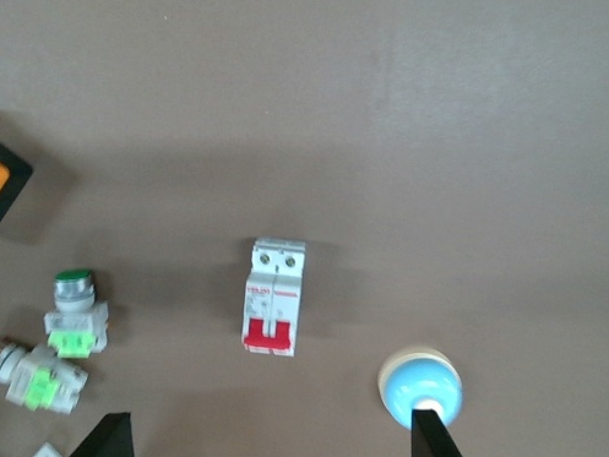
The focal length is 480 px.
> Tell me how far into the scene the breaker located at (275, 297) sits, measured from the camera. Answer in centimeters. Round it.
31 cm.
> Is the blue-white disc located at (420, 390) less than 68 cm from the camera? (yes/no)
Yes.
> camera to pixel (246, 98) distance pls
Answer in centimeters. Round it.
35 cm.
> Which of these is closer to the viewer: pixel (576, 419) or pixel (431, 4)?
Pixel (431, 4).
